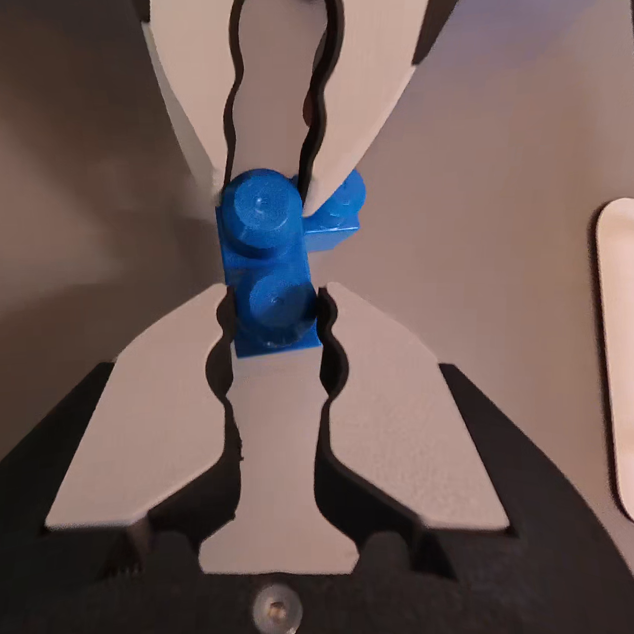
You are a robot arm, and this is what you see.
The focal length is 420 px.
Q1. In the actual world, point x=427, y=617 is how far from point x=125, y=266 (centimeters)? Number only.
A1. 21.1

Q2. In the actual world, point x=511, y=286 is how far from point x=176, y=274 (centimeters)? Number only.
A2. 21.6

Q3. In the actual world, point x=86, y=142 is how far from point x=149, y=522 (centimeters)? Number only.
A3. 22.1

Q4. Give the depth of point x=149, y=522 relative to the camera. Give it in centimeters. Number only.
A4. 6.1

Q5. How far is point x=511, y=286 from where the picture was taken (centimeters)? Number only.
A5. 29.1

